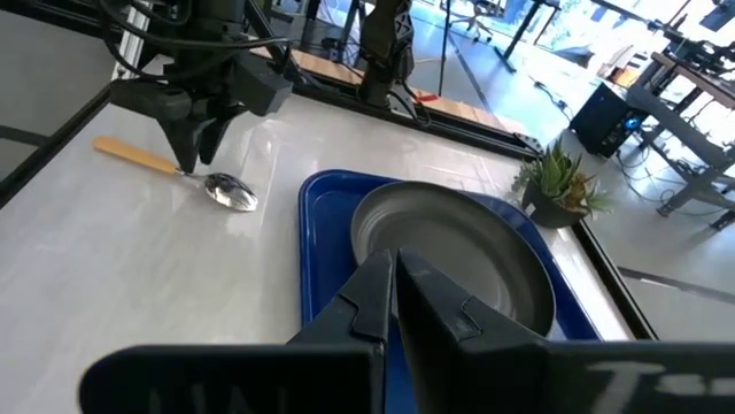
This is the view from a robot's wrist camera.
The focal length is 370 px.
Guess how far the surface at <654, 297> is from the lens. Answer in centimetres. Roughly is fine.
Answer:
Approximately 197 centimetres.
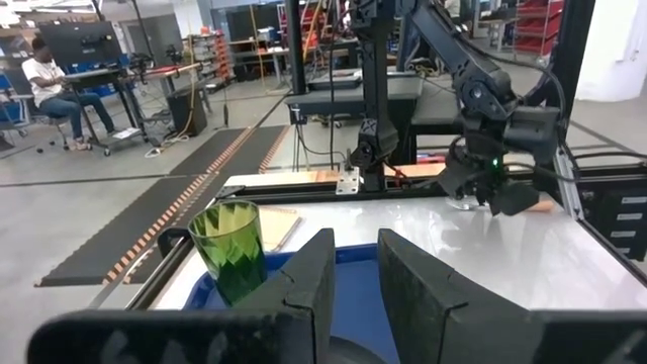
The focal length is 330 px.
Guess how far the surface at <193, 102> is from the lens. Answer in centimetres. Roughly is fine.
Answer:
Approximately 445 centimetres.
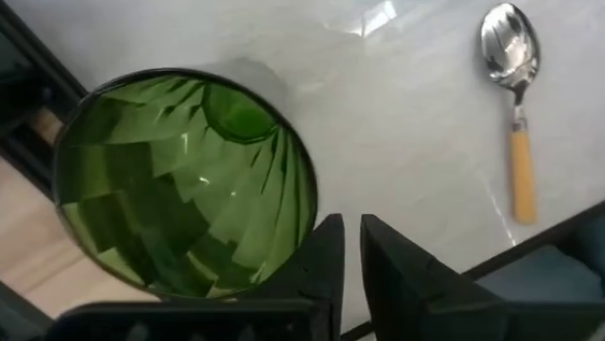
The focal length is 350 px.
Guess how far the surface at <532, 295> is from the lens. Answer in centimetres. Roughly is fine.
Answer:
Approximately 36 centimetres.
